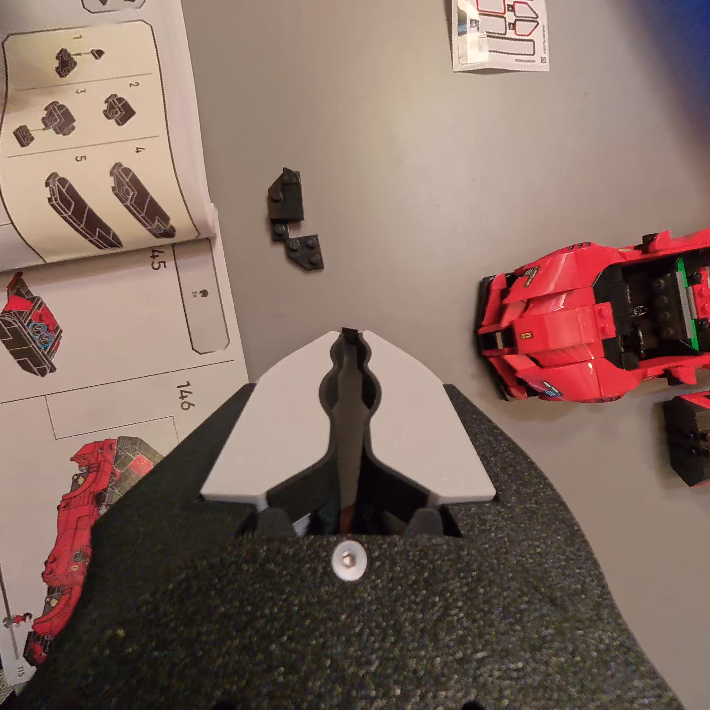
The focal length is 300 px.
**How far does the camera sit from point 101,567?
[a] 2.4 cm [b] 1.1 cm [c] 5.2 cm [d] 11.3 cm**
c

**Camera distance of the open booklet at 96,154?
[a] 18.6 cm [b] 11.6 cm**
b

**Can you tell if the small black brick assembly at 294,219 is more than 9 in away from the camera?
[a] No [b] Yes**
a

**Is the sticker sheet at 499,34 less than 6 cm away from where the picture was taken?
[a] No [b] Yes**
a

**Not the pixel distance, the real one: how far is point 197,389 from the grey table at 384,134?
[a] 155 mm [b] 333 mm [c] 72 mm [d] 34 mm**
a

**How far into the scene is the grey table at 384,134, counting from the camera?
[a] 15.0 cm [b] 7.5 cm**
a

